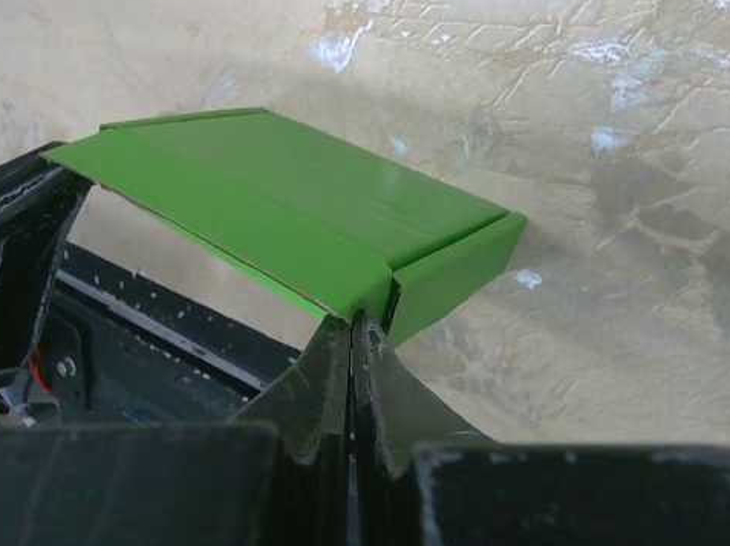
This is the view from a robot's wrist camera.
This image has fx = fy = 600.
Query: remaining end effector advance to the green box at x=348, y=230?
Options: 3cm | 10cm | 18cm | 5cm
Result: 3cm
